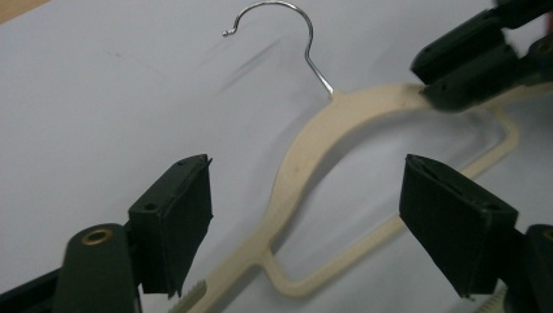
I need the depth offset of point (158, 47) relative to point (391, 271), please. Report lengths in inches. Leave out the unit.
2.9
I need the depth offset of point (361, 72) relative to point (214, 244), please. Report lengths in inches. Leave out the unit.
2.0
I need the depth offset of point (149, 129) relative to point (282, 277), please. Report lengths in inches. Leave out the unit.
1.7
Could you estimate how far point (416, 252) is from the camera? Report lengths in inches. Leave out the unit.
5.4
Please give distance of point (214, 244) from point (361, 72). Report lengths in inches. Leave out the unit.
5.6
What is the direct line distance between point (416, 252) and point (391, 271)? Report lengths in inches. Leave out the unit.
0.6
